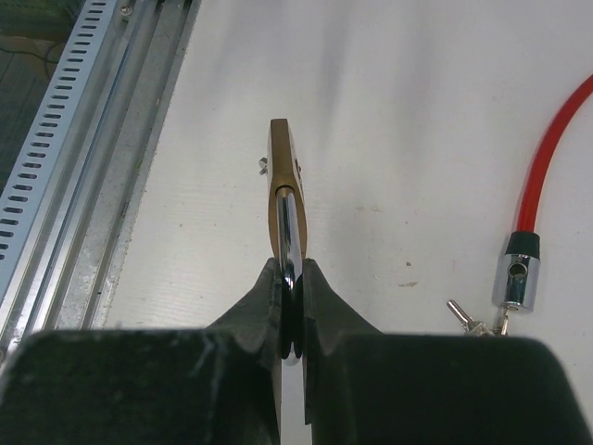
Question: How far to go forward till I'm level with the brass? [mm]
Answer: roughly 41 millimeters

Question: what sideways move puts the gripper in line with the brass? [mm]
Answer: 5 millimeters to the left

